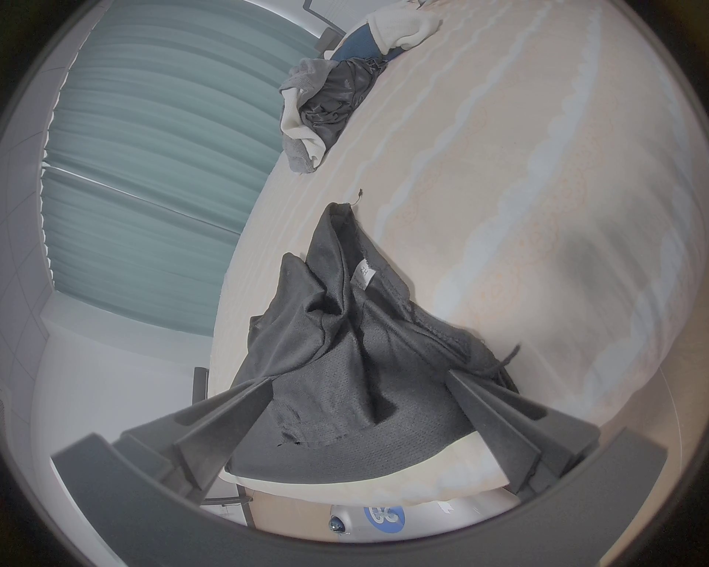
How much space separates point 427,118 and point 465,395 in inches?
8.06

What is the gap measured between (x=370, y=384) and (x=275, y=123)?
1.69 meters

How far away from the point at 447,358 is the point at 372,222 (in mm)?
112

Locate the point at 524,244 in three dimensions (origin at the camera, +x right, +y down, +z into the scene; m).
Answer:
(0.074, -0.017, 0.065)

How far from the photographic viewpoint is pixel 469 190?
90mm

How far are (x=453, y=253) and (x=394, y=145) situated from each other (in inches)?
5.21

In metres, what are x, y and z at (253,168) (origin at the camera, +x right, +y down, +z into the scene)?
(-0.785, -0.902, 1.249)

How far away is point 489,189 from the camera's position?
8.2 cm

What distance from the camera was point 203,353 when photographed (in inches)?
76.76

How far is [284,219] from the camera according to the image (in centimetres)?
36.5

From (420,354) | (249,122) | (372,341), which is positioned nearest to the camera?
(420,354)

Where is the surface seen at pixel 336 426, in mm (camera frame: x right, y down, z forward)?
(-11, 91, 105)

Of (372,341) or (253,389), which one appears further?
(372,341)

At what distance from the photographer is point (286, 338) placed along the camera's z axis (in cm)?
15.1

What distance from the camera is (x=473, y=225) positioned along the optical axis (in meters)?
0.09

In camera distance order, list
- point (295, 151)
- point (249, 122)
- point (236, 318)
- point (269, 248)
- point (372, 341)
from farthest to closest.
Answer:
point (249, 122) → point (236, 318) → point (269, 248) → point (295, 151) → point (372, 341)

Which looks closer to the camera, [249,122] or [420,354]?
[420,354]

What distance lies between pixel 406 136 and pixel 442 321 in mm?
165

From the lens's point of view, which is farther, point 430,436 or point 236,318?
point 236,318

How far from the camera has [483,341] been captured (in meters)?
0.07

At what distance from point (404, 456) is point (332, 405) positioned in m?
0.05

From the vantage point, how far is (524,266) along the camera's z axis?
0.06m

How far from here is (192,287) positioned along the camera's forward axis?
5.413ft
